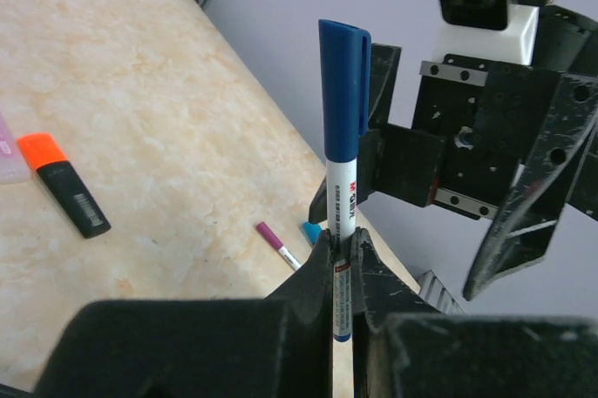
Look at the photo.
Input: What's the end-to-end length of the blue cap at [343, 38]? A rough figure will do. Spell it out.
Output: four centimetres
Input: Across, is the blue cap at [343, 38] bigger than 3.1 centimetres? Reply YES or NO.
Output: NO
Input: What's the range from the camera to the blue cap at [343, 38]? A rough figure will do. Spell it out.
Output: ten centimetres
